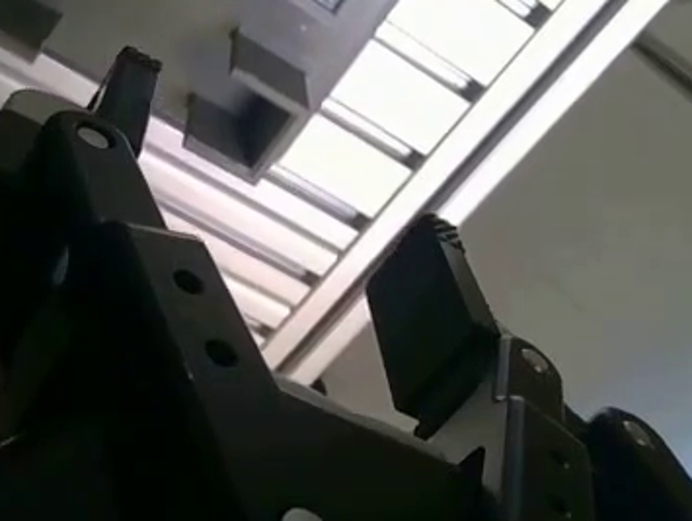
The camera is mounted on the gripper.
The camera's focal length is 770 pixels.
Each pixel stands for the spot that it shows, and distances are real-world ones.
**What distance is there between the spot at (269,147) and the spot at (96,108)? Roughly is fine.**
roughly 0.17 meters

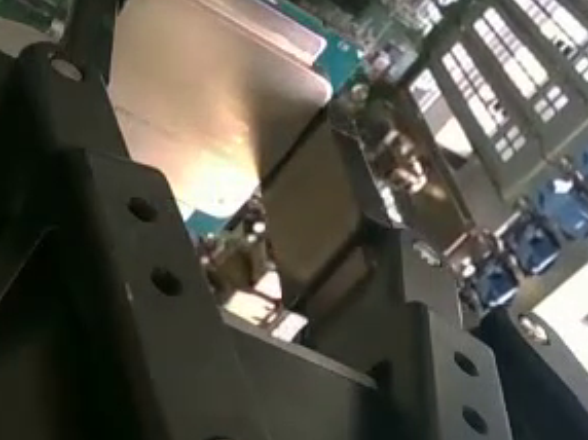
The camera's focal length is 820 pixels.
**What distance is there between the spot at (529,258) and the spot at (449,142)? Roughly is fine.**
roughly 0.06 meters

